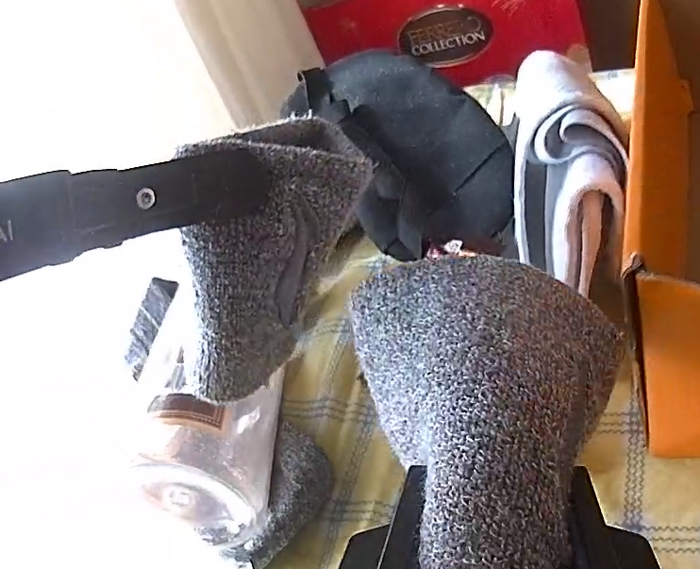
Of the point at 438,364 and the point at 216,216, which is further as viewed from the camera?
the point at 216,216

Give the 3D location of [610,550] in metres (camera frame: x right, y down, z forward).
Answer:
(0.040, 0.042, 0.078)

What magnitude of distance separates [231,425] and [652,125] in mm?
184

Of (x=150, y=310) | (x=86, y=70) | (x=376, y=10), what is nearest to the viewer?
(x=150, y=310)

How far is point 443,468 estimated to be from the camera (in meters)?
0.10

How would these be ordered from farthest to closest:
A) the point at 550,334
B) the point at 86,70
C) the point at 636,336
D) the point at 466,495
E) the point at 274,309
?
the point at 86,70 > the point at 274,309 > the point at 636,336 > the point at 550,334 > the point at 466,495

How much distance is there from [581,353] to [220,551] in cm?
17.9

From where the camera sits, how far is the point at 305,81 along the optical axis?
349 mm

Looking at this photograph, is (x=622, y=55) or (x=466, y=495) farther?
(x=622, y=55)

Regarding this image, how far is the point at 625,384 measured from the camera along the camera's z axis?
202mm

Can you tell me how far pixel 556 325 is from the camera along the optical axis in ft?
0.38

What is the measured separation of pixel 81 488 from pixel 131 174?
265 millimetres

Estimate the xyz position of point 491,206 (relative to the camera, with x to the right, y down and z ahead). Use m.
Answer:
(0.067, -0.038, 0.273)

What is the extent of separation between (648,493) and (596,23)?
64.3 centimetres

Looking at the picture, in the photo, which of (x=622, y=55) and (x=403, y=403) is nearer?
(x=403, y=403)

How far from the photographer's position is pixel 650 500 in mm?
164

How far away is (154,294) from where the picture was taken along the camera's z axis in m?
0.34

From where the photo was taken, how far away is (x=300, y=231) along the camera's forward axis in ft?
0.57

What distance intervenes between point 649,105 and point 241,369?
0.16m

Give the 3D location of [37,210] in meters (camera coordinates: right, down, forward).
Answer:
(-0.058, -0.014, 0.094)

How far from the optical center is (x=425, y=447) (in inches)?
4.12

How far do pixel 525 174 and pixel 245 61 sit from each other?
1.536ft

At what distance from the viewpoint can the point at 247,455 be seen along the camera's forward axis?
0.672ft
